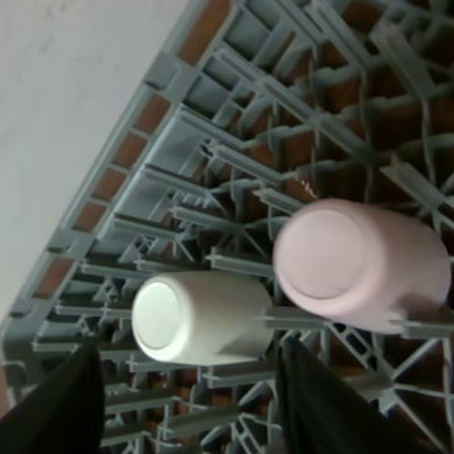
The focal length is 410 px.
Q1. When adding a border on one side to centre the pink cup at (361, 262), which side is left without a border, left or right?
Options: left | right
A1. left

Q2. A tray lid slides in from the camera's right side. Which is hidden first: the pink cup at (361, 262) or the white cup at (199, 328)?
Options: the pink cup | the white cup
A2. the pink cup

